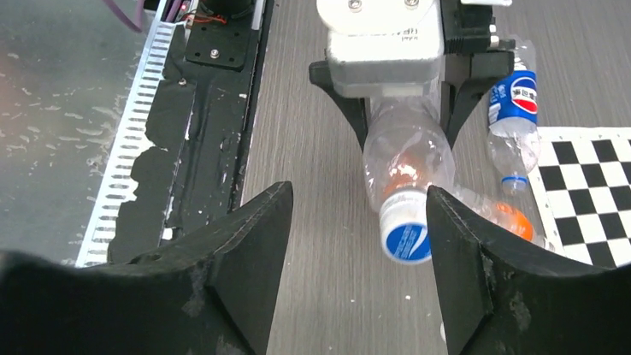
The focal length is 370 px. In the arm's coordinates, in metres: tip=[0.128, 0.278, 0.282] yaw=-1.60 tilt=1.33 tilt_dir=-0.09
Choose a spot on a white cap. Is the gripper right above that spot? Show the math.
White cap: at (403, 224)
Spot straight below the gripper: (295, 274)
Gap right in the image ≈ 0.028 m
Gap up in the image ≈ -0.005 m, ignoring height (the point only appears above the landing spot because of the viewpoint)
Image right, in the arm's axes = (cos(yaw), sin(yaw)) = (cos(-1.60), sin(-1.60)) = (-0.029, -1.000)
Image up, in the arm's axes = (-sin(yaw), cos(yaw)) = (1.000, -0.029)
Move = gap right × image right + gap up × image up = 0.028 × (-0.029, -1.000) + (-0.005) × (1.000, -0.029) = (-0.006, -0.028) m
New position = tip + move = (0.128, 0.278) + (-0.006, -0.028) = (0.122, 0.250) m
Distance to move = √((-0.006)² + (-0.028)²) = 0.029 m
Lined up (within 0.02 m)? 0.029 ≥ 0.02, so no
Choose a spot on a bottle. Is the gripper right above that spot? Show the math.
Bottle: at (515, 144)
Spot straight below the gripper: (295, 274)
Gap right in the image ≈ 0.256 m
Gap up in the image ≈ 0.161 m
Image right, in the arm's axes = (cos(yaw), sin(yaw)) = (cos(-1.60), sin(-1.60)) = (-0.029, -1.000)
Image up, in the arm's axes = (-sin(yaw), cos(yaw)) = (1.000, -0.029)
Move = gap right × image right + gap up × image up = 0.256 × (-0.029, -1.000) + 0.161 × (1.000, -0.029) = (0.154, -0.261) m
New position = tip + move = (0.128, 0.278) + (0.154, -0.261) = (0.282, 0.017) m
Distance to move = √(0.154² + (-0.261)²) = 0.303 m
Lined up (within 0.02 m)? 0.303 ≥ 0.02, so no
